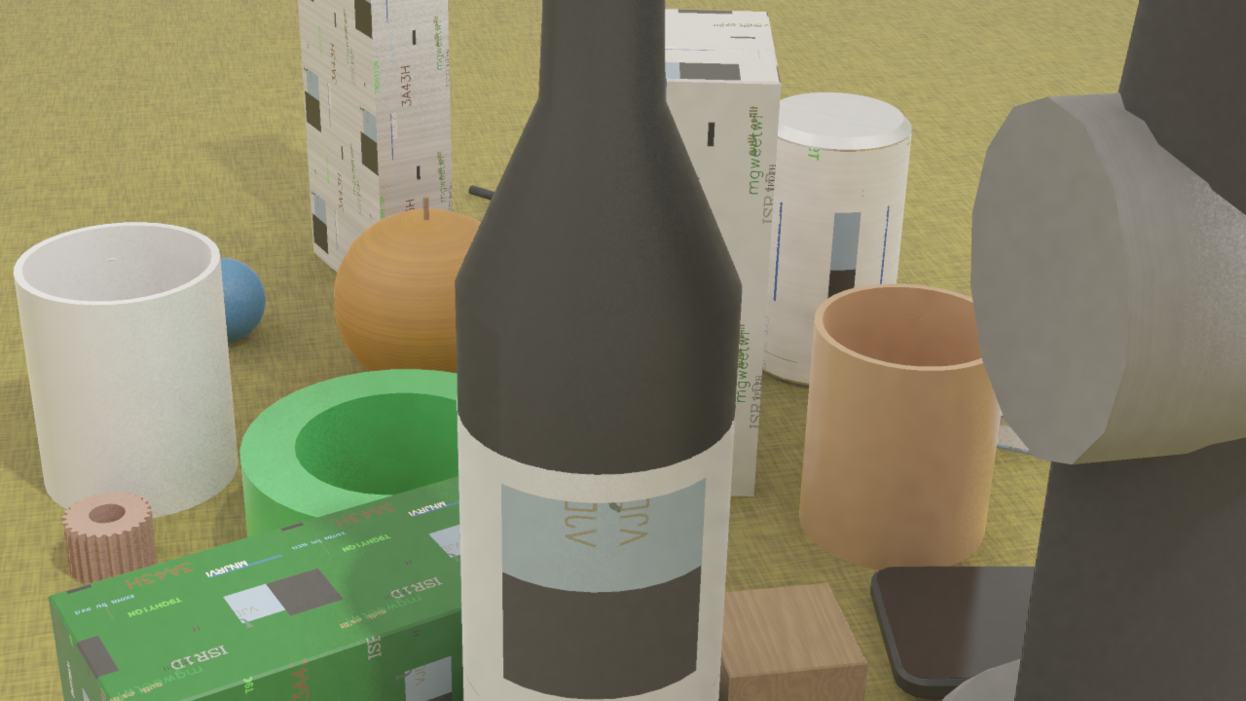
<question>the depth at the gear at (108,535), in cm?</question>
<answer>65.3 centimeters.</answer>
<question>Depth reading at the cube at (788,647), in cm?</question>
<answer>56.5 centimeters.</answer>
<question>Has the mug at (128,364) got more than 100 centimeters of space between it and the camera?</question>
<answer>No.</answer>
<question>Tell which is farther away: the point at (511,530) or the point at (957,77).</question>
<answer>The point at (957,77).</answer>
